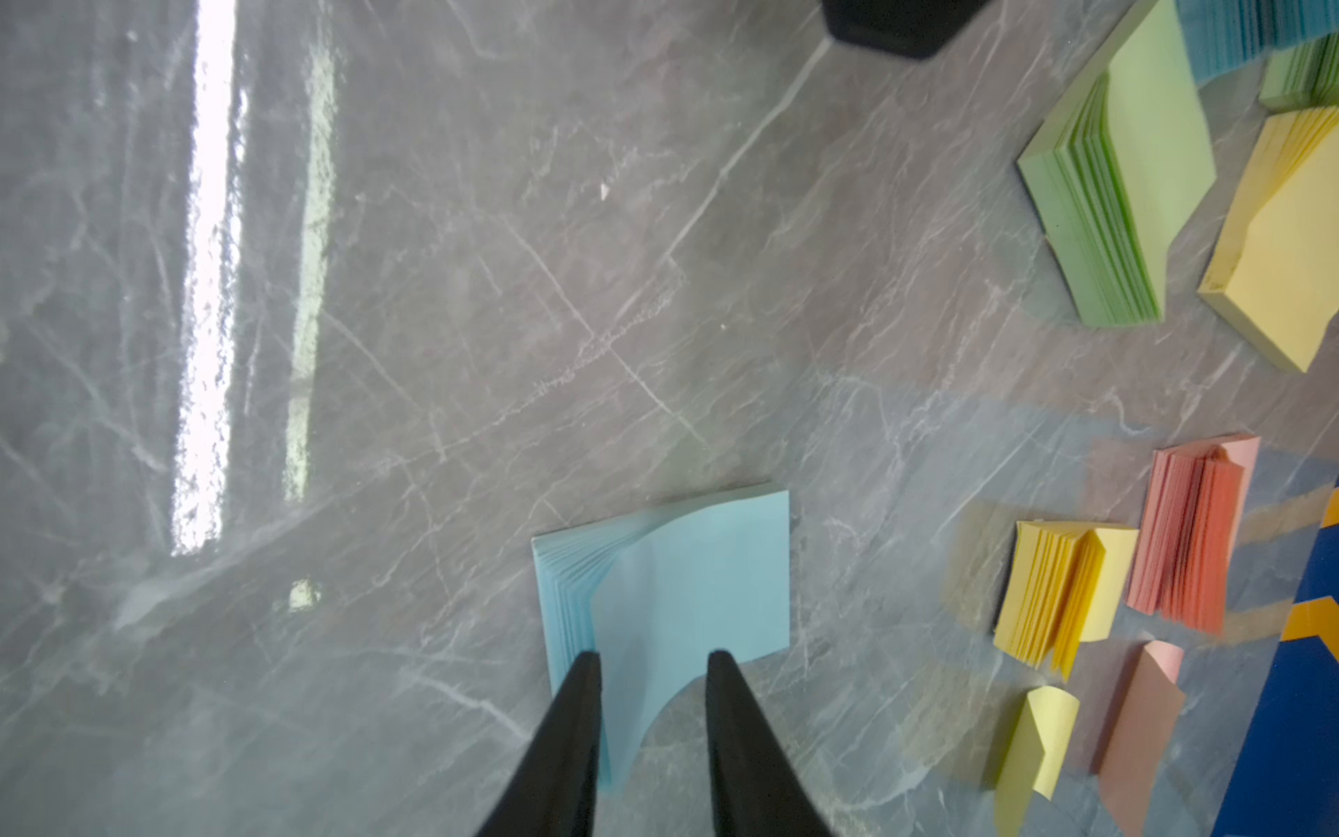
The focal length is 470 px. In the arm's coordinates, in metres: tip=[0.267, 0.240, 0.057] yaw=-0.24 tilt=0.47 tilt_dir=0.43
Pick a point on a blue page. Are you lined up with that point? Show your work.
Blue page: at (653, 646)
Spot straight below the gripper: (601, 567)
Offset right in the picture ≈ 0.010 m
Offset up in the picture ≈ -0.017 m
Picture right, in the arm's axes = (cos(yaw), sin(yaw)) = (cos(-0.24), sin(-0.24)) = (0.971, -0.238)
Picture up, in the arm's axes = (-sin(yaw), cos(yaw)) = (0.238, 0.971)
Move = offset right × picture right + offset up × picture up = 0.010 × (0.971, -0.238) + (-0.017) × (0.238, 0.971) = (0.006, -0.019) m
Target = tip + move = (0.267, 0.240) + (0.006, -0.019) = (0.273, 0.221) m
Length of the move = √(0.006² + (-0.019)²) = 0.01992 m
Lined up (within 0.02 m)? 0.01992 < 0.02, so yes
